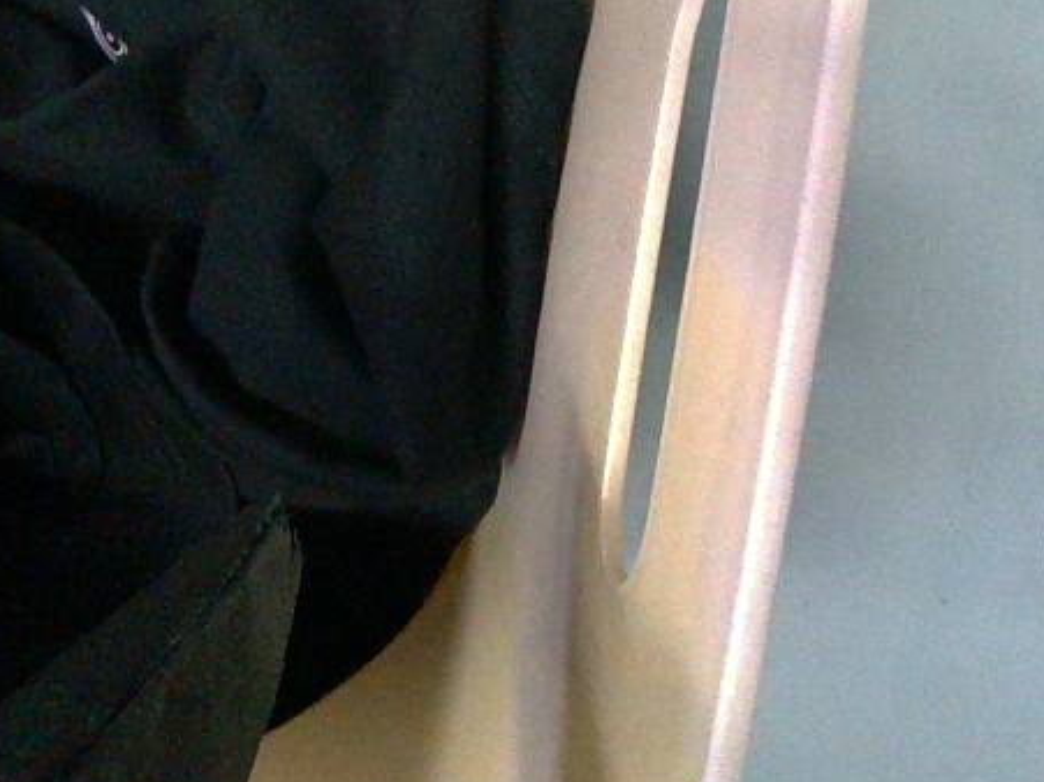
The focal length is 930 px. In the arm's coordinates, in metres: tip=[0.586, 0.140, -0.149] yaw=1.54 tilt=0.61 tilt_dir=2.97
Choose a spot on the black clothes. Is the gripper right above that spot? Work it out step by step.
Black clothes: at (181, 197)
Spot straight below the gripper: (644, 509)
Gap right in the picture ≈ -0.097 m
Gap up in the picture ≈ 0.059 m
Picture right, in the arm's axes = (cos(yaw), sin(yaw)) = (cos(1.54), sin(1.54)) = (0.031, 1.000)
Picture up, in the arm's axes = (-sin(yaw), cos(yaw)) = (-1.000, 0.031)
Move = gap right × picture right + gap up × picture up = -0.097 × (0.031, 1.000) + 0.059 × (-1.000, 0.031) = (-0.062, -0.095) m
New position = tip + move = (0.586, 0.140) + (-0.062, -0.095) = (0.524, 0.045) m
Distance to move = √((-0.062)² + (-0.095)²) = 0.113 m
Lined up (within 0.02 m)? 0.113 ≥ 0.02, so no
